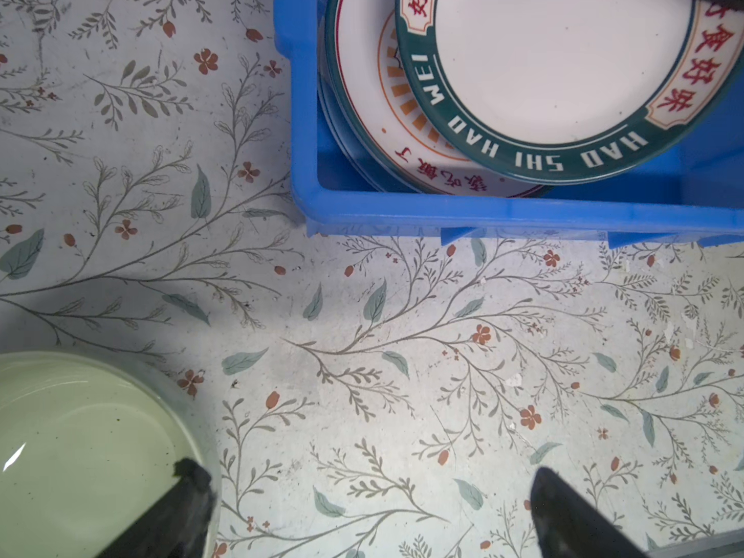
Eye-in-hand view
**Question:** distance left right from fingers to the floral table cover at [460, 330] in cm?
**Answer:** 7.6 cm right

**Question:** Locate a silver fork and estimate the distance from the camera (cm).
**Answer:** I can't see the silver fork here.

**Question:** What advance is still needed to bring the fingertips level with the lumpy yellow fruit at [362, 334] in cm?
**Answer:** I can't spot any lumpy yellow fruit.

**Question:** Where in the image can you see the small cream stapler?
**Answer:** I can't tell, because I don't see any small cream stapler.

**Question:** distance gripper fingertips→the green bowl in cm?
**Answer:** 24.6 cm

